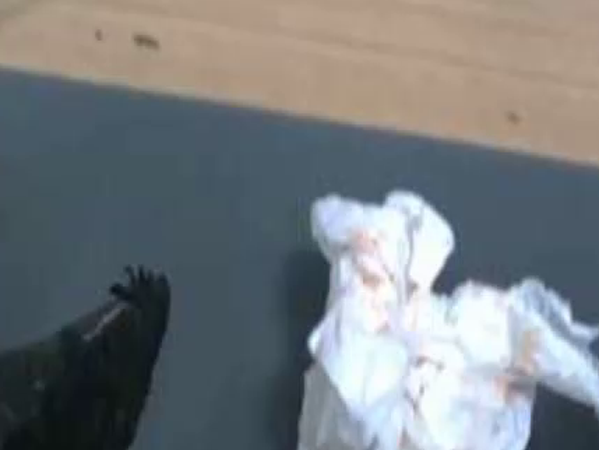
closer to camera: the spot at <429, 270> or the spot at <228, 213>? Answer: The spot at <429, 270>
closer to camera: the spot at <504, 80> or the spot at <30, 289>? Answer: The spot at <30, 289>
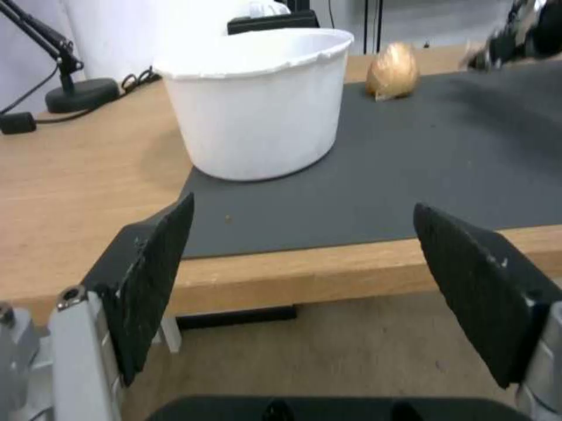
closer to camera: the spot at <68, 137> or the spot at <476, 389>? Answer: The spot at <68, 137>
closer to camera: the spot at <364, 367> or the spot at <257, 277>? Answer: The spot at <257, 277>
